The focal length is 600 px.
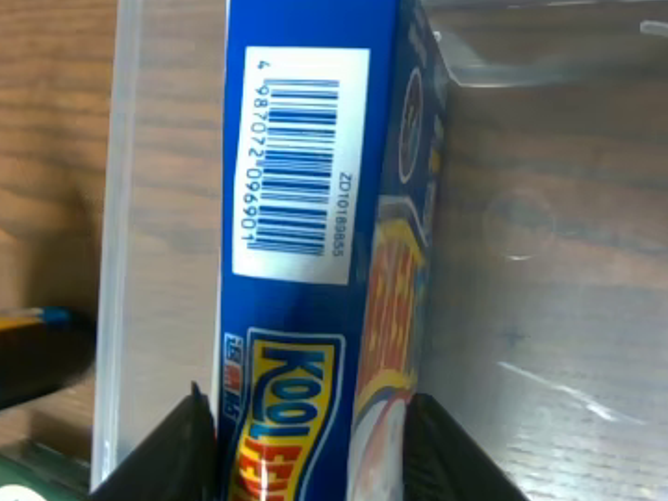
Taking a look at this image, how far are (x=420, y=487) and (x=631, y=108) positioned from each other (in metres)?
0.130

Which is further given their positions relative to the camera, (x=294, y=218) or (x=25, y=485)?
(x=25, y=485)

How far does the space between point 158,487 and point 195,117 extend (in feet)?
0.562

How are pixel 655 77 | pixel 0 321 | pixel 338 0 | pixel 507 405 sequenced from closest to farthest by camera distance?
pixel 338 0 → pixel 655 77 → pixel 507 405 → pixel 0 321

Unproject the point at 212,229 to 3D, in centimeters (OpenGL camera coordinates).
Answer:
(-4.5, 0.8, -22.0)

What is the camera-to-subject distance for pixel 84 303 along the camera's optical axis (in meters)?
0.247

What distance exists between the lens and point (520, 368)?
0.595 ft

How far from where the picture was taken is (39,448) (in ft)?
0.847

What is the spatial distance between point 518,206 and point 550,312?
1.25 inches

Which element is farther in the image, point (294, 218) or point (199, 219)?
point (199, 219)

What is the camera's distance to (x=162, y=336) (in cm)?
23.2

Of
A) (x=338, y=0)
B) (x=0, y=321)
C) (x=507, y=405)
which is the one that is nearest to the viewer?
(x=338, y=0)

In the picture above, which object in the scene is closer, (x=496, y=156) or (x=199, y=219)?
(x=496, y=156)

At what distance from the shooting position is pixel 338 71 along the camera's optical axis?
81mm

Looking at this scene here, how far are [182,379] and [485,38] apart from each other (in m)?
0.161

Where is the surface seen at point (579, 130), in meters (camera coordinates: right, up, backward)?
(0.069, 0.034, -0.171)

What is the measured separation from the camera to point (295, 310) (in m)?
0.084

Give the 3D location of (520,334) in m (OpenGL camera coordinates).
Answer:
(0.055, -0.025, -0.181)

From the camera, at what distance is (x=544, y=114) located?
17.4cm

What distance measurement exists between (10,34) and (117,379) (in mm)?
158

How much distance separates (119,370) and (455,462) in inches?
7.73

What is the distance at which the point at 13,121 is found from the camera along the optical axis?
257mm

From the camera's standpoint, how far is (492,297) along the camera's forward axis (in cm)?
18.3
